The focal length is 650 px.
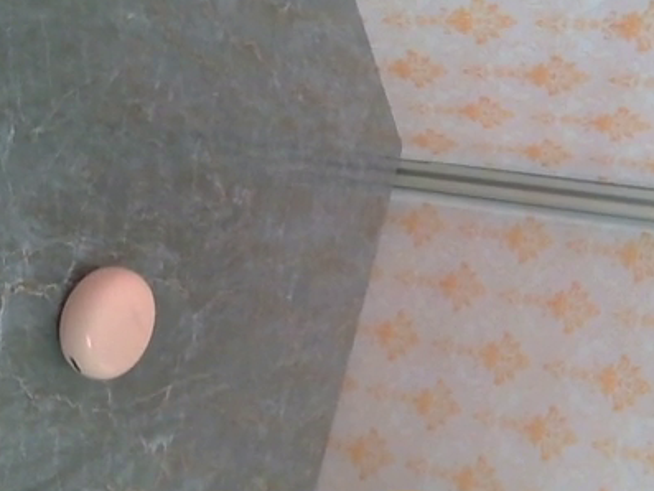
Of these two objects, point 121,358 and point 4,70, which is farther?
point 121,358

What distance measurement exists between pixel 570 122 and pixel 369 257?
24.2 centimetres

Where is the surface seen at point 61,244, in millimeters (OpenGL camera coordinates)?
(-108, 0, -261)

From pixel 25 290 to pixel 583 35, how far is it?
461 mm

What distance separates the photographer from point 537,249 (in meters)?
0.758

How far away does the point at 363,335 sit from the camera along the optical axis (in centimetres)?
77.7

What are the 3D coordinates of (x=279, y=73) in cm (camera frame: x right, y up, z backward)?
(-3.1, 11.1, -42.9)

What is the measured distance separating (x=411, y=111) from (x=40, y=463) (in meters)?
0.538

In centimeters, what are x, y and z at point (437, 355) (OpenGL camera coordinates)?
(12.7, -12.7, -74.7)

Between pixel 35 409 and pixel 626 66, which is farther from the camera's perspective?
pixel 626 66

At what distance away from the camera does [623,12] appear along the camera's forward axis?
490 mm

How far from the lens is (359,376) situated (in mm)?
761

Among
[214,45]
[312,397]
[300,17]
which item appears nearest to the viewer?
[214,45]

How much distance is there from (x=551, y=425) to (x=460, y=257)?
21.5 cm

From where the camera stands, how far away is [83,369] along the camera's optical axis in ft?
0.871

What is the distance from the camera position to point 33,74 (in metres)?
0.235

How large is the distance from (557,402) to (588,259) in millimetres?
166

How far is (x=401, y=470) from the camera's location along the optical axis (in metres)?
0.714

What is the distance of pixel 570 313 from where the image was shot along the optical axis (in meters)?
0.725

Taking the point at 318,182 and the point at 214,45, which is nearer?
the point at 214,45

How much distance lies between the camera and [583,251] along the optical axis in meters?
0.744

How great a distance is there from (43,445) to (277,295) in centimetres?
23.9

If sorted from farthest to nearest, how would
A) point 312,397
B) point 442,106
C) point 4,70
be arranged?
point 442,106
point 312,397
point 4,70
